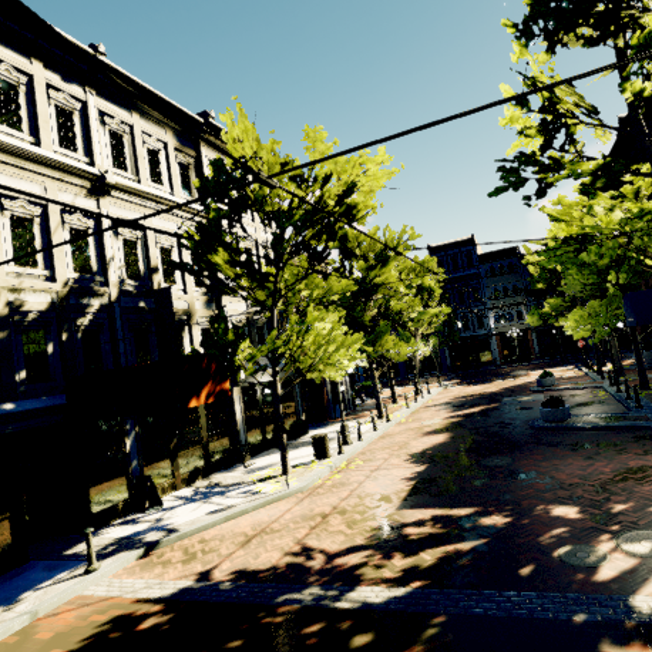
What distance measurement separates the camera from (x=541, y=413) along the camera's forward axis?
16.2 metres

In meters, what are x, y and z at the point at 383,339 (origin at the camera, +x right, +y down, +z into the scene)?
(3.03, 0.69, 23.24)

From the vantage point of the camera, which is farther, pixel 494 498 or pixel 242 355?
pixel 242 355

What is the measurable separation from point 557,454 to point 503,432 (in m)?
3.99

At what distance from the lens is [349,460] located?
1636cm

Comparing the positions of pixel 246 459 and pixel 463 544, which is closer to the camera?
pixel 463 544

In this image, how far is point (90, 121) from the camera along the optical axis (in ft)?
48.8

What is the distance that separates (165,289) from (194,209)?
449cm

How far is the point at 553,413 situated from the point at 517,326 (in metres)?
34.1

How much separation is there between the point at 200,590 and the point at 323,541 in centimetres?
250

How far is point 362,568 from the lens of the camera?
26.4ft

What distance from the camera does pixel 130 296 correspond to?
15177mm

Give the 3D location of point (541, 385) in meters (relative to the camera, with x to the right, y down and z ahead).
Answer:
(12.30, 3.36, 25.05)

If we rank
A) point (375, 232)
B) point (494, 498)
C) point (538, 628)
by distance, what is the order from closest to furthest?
point (538, 628) < point (494, 498) < point (375, 232)

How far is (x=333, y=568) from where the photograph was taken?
8.26 m

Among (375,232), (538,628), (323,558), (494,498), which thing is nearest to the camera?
(538,628)

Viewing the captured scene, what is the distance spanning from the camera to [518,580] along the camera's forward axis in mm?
6728

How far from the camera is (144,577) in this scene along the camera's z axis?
949 cm

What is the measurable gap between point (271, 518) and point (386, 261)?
14.6 meters

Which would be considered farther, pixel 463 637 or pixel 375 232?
pixel 375 232

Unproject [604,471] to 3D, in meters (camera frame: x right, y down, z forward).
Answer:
(6.74, 3.52, 10.55)

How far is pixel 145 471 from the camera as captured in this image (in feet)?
48.6

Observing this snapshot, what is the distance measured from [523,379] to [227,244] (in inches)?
909
